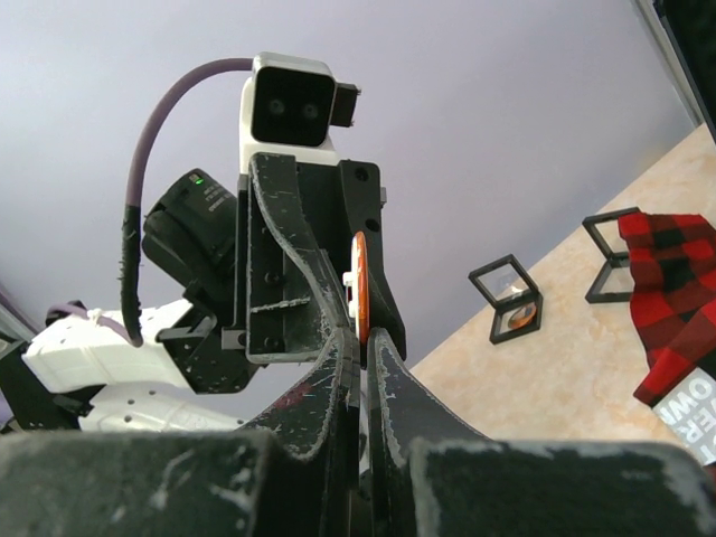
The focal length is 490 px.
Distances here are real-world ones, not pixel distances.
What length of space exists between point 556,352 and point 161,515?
22.42 inches

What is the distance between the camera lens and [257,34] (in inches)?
25.89

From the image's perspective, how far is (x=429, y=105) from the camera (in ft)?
2.339

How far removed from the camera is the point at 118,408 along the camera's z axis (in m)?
0.471

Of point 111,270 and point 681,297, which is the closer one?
point 681,297

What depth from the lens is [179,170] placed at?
0.678 meters

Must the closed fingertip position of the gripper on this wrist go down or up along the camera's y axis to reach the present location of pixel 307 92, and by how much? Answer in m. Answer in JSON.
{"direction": "up", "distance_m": 0.113}

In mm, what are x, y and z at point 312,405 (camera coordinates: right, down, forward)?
(-8, 25, 87)

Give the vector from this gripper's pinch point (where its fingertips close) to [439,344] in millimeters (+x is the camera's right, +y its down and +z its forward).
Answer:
(133, 103, 648)

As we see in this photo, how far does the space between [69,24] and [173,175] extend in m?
0.219

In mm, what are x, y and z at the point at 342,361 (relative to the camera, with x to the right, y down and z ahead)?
(-3, 21, 111)

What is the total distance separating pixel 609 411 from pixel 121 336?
43.0 centimetres

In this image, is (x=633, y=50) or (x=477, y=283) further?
(x=633, y=50)

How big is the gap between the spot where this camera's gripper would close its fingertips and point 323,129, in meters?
0.154

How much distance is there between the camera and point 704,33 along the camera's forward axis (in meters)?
0.432

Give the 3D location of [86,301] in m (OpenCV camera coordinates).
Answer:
(-0.388, 0.047, 0.704)

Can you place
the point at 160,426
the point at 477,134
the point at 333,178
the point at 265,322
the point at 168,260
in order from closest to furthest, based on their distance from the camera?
the point at 265,322
the point at 333,178
the point at 168,260
the point at 160,426
the point at 477,134

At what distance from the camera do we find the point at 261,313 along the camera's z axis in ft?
0.683

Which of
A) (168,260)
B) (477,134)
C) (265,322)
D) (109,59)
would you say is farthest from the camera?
(477,134)

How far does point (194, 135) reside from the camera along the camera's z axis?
67.1 cm

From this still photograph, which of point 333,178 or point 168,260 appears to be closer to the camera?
point 333,178

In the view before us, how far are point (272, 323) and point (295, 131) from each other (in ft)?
0.371

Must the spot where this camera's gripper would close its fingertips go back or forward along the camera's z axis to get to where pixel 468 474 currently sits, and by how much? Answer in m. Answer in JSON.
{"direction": "back", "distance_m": 0.117}

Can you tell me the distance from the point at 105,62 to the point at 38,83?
0.288ft

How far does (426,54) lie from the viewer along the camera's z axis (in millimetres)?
696

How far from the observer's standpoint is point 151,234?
30.9 centimetres

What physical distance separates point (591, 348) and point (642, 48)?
53.3 cm
